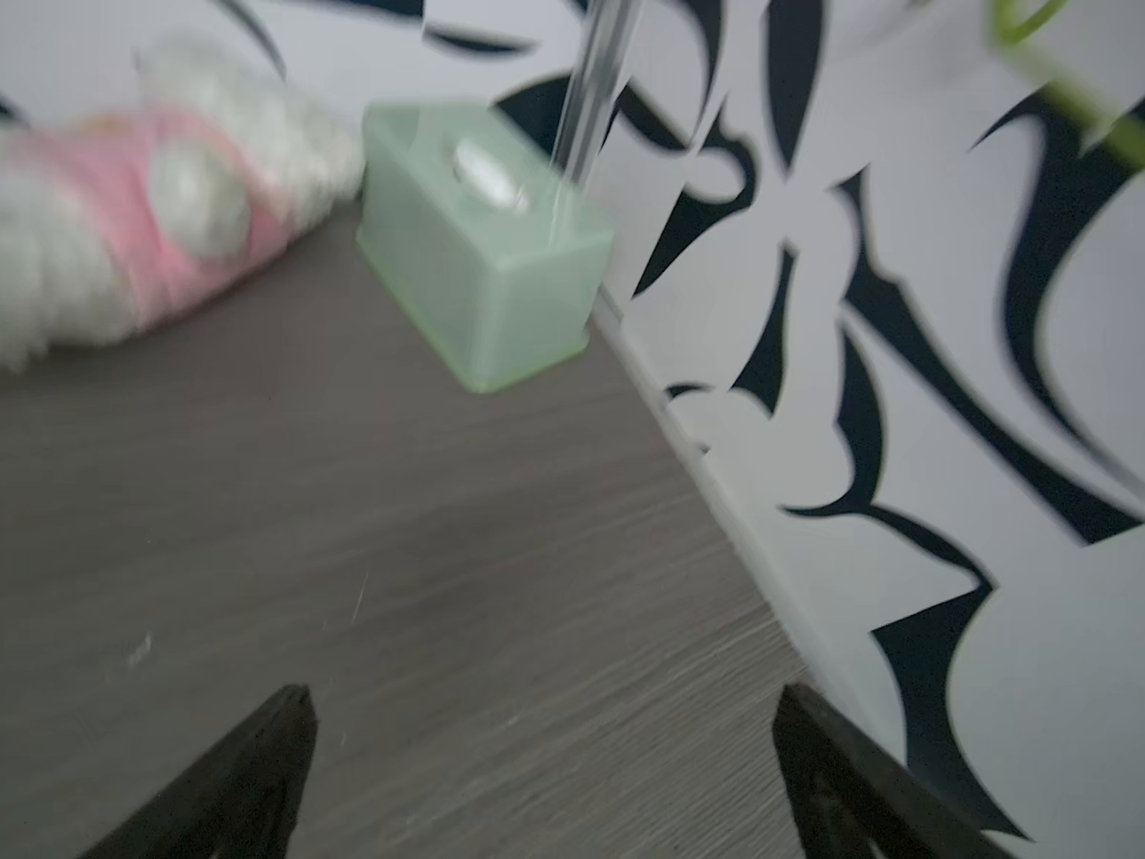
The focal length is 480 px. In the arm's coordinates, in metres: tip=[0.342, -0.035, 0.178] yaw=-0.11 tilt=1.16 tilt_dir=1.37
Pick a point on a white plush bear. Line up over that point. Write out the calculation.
White plush bear: at (114, 219)
Going straight down, the gripper lands at: (484, 793)
Offset right in the picture ≈ -0.207 m
Offset up in the picture ≈ 0.198 m
Picture right, in the arm's axes = (cos(yaw), sin(yaw)) = (cos(-0.11), sin(-0.11)) = (0.994, -0.110)
Picture up, in the arm's axes = (-sin(yaw), cos(yaw)) = (0.110, 0.994)
Move = offset right × picture right + offset up × picture up = -0.207 × (0.994, -0.110) + 0.198 × (0.110, 0.994) = (-0.184, 0.220) m
Goal = tip + move = (0.342, -0.035) + (-0.184, 0.220) = (0.158, 0.185) m
Distance to move = √((-0.184)² + 0.220²) = 0.287 m
Lined up to begin with (within 0.02 m)? 0.287 ≥ 0.02, so no
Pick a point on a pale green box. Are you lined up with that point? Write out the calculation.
Pale green box: at (491, 275)
Going straight down, the gripper lands at: (484, 793)
Offset right in the picture ≈ -0.027 m
Offset up in the picture ≈ 0.235 m
Picture right, in the arm's axes = (cos(yaw), sin(yaw)) = (cos(-0.11), sin(-0.11)) = (0.994, -0.110)
Picture up, in the arm's axes = (-sin(yaw), cos(yaw)) = (0.110, 0.994)
Move = offset right × picture right + offset up × picture up = -0.027 × (0.994, -0.110) + 0.235 × (0.110, 0.994) = (-0.001, 0.237) m
Goal = tip + move = (0.342, -0.035) + (-0.001, 0.237) = (0.341, 0.202) m
Distance to move = √((-0.001)² + 0.237²) = 0.237 m
Lined up (within 0.02 m)? 0.237 ≥ 0.02, so no
